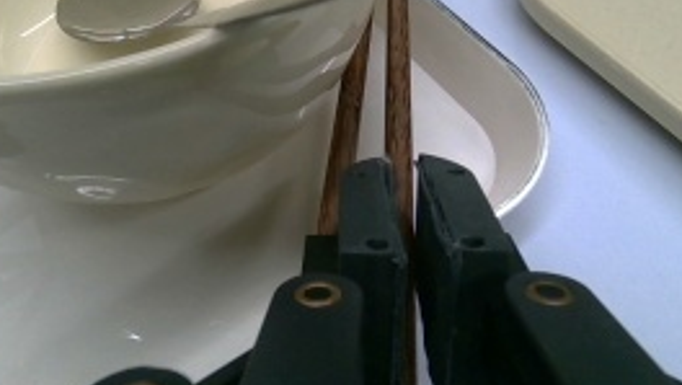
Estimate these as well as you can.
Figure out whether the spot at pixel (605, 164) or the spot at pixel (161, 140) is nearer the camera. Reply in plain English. The spot at pixel (161, 140) is nearer the lens.
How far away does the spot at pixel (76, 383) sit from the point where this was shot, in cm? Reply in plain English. The depth is 11.6 centimeters.
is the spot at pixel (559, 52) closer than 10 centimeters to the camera No
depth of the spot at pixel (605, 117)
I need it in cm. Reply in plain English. The spot at pixel (605, 117) sits about 15.3 centimeters away.
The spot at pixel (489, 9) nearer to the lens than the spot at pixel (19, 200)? No
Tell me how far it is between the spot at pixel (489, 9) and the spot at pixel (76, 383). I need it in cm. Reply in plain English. It comes to 15.3 centimeters.
